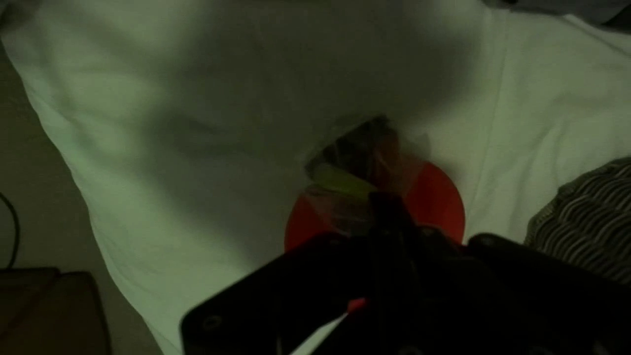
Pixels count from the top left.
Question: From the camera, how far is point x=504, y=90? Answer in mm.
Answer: 255

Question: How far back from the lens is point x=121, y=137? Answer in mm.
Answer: 250

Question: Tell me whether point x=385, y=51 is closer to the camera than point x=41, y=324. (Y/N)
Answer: Y

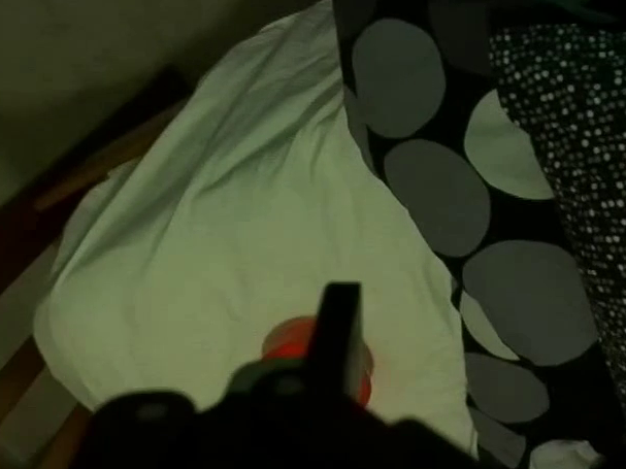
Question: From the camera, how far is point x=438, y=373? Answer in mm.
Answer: 813

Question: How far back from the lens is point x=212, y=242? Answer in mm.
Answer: 791

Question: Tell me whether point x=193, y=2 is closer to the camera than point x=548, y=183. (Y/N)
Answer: N

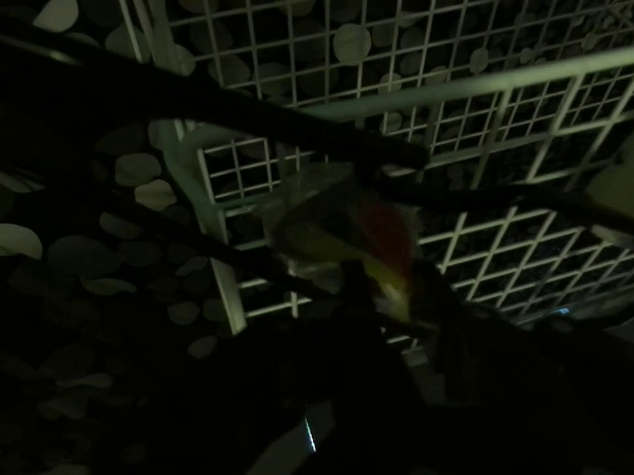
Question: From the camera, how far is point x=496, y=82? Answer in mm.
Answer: 166

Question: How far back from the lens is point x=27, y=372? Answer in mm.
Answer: 742

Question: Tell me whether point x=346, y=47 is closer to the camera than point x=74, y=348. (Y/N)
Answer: Y

